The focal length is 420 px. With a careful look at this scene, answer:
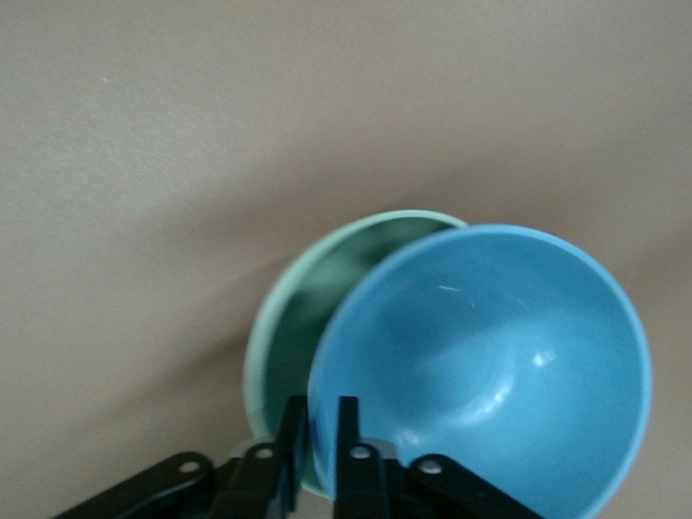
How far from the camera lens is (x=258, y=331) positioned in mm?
196

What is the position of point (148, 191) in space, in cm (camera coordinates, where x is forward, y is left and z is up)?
(20.0, 9.6, 3.5)

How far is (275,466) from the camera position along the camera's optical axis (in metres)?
0.11

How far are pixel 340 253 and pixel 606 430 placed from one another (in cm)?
13.8

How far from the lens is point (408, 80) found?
0.733 feet

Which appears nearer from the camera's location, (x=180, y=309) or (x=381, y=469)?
(x=381, y=469)

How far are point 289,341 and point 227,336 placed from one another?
37 millimetres

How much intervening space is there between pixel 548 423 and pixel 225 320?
0.16m

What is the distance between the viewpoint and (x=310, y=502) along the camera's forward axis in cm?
25.4

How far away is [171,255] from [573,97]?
24.9 centimetres

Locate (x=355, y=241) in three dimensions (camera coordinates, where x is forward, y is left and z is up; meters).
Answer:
(0.206, -0.003, 0.011)

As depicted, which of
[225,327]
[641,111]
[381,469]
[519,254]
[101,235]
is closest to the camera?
[381,469]

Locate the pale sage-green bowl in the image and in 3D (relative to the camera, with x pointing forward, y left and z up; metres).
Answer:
(283, 323), at (0.206, 0.032, -0.029)

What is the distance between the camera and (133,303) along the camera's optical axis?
0.679 feet

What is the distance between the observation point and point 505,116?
0.24 m

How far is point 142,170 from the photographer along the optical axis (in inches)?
7.76

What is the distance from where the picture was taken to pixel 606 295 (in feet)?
0.54

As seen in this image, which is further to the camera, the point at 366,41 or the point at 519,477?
the point at 366,41
